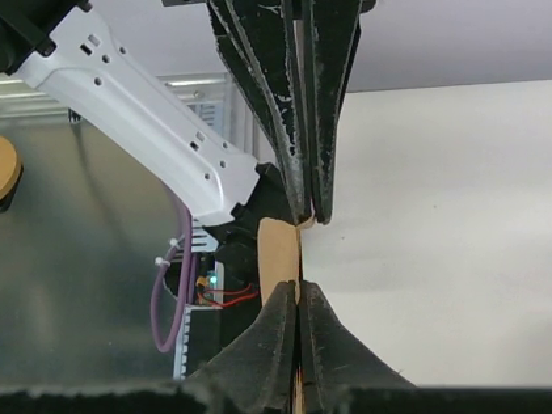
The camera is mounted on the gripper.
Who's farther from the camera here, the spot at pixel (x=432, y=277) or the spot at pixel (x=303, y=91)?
the spot at pixel (x=432, y=277)
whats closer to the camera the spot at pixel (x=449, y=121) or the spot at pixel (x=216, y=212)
the spot at pixel (x=216, y=212)
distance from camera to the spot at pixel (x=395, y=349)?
approx. 20.4 inches
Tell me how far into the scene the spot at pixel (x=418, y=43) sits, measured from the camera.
approx. 28.0 inches
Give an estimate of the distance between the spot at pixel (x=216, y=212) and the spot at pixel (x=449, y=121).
approx. 15.2 inches
